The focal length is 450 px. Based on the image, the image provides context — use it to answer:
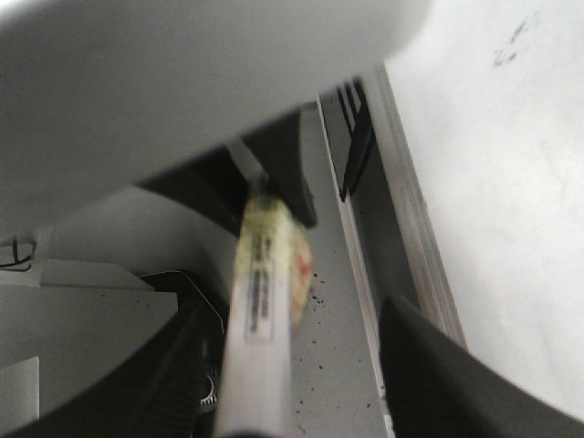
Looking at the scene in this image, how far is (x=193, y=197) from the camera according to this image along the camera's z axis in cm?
14.1

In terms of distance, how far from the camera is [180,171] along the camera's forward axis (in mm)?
131

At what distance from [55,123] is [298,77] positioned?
0.035m

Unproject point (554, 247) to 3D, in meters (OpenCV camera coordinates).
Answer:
(0.121, 0.018, 0.212)

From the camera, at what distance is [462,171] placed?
0.258 m

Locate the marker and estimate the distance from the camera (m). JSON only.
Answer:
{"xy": [260, 347], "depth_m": 0.097}

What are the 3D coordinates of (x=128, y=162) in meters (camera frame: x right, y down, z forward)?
(-0.027, -0.008, 0.072)

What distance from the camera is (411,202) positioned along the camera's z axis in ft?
0.925

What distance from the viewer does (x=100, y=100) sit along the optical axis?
0.062 meters

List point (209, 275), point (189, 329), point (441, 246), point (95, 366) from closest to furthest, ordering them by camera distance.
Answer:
point (189, 329) < point (441, 246) < point (95, 366) < point (209, 275)

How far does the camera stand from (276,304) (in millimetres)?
108

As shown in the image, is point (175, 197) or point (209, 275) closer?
point (175, 197)

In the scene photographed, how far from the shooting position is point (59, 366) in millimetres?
555

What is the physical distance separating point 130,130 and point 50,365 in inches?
22.79

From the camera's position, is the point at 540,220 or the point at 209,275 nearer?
the point at 540,220

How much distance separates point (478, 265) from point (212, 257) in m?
0.943

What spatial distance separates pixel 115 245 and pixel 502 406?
1205mm

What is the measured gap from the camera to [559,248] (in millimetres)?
210
